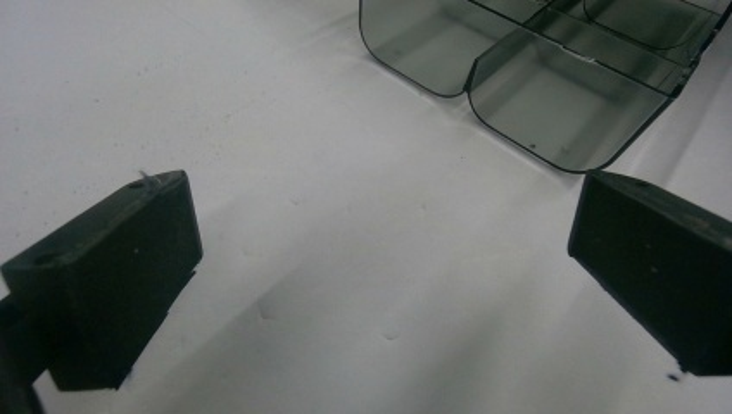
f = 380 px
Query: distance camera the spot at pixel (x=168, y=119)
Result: ~5.9 inches
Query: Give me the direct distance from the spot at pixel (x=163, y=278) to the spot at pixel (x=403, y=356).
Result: ~2.7 inches
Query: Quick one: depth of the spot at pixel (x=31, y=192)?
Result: ~4.9 inches
